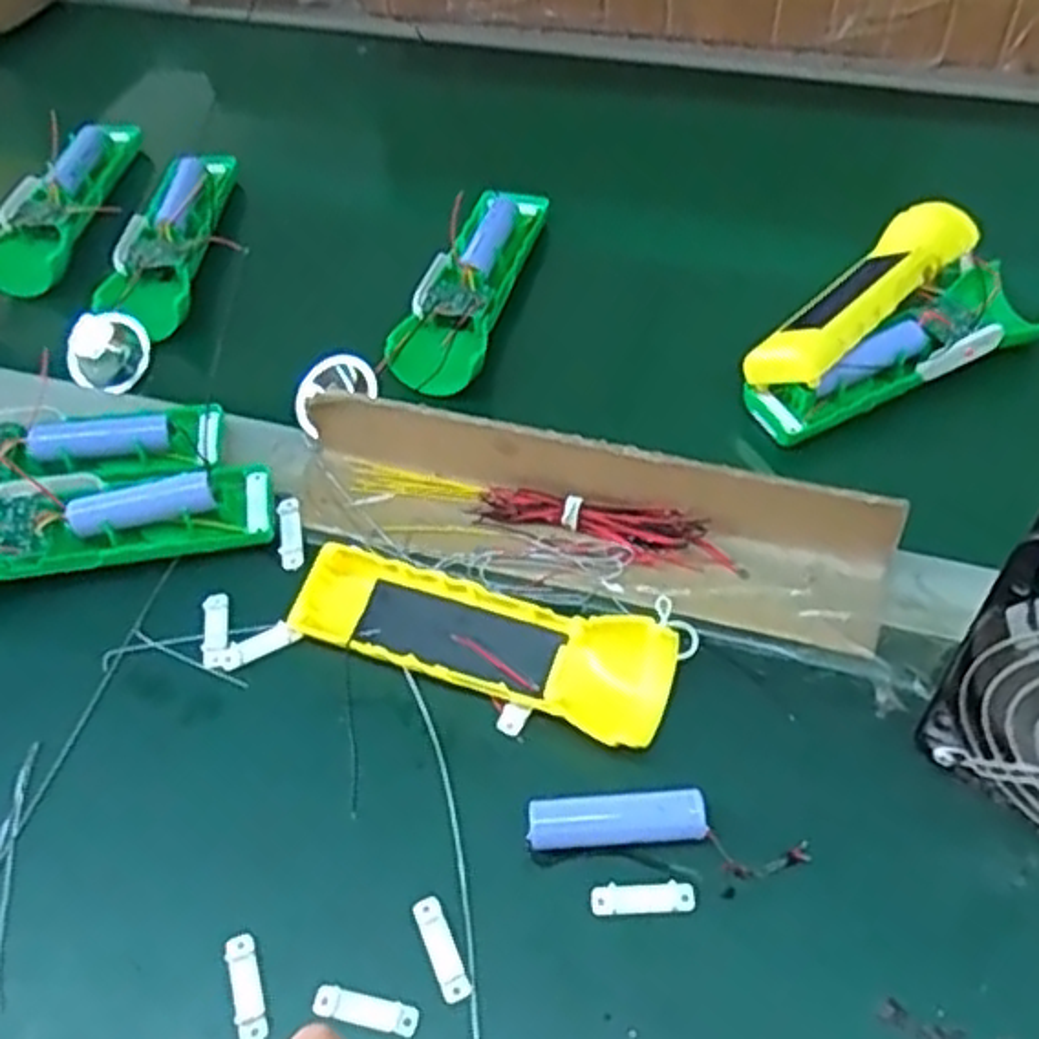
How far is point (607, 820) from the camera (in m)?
0.381
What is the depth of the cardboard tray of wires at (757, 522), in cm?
46.2
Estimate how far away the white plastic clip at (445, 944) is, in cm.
37.5
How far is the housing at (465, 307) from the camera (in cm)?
58.6
